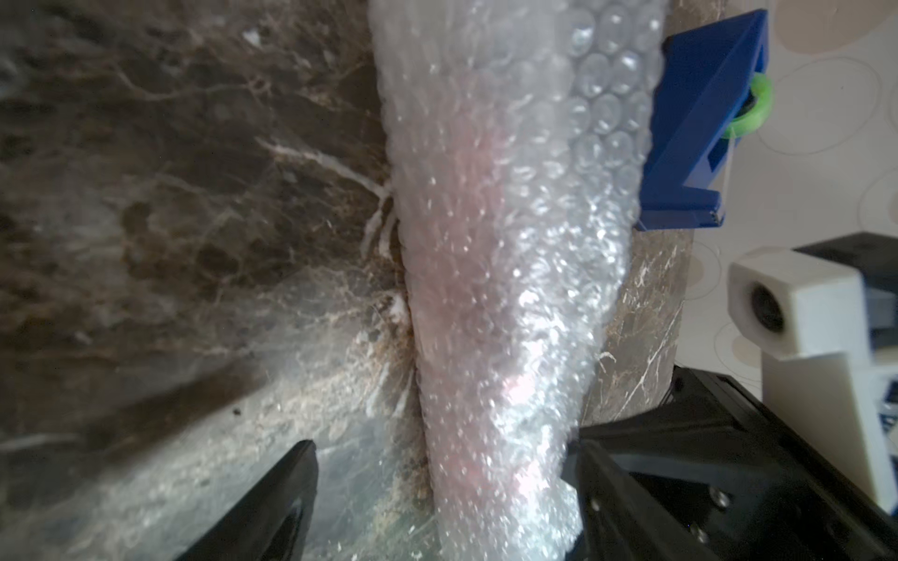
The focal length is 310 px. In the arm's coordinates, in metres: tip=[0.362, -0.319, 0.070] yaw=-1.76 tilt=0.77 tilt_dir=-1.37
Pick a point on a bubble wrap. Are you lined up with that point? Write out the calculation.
Bubble wrap: at (519, 84)
Going straight down, the gripper lands at: (360, 385)
Gap right in the picture ≈ 0.021 m
Gap up in the picture ≈ 0.100 m
Picture right, in the arm's axes = (cos(yaw), sin(yaw)) = (cos(-1.76), sin(-1.76)) = (-0.188, -0.982)
Picture up, in the arm's axes = (-sin(yaw), cos(yaw)) = (0.982, -0.188)
Move = gap right × picture right + gap up × picture up = 0.021 × (-0.188, -0.982) + 0.100 × (0.982, -0.188) = (0.094, -0.039) m
Target = tip + move = (0.362, -0.319) + (0.094, -0.039) = (0.456, -0.358) m
Length of the move = √(0.094² + (-0.039)²) = 0.102 m
Lined up (within 0.02 m)? 0.102 ≥ 0.02, so no
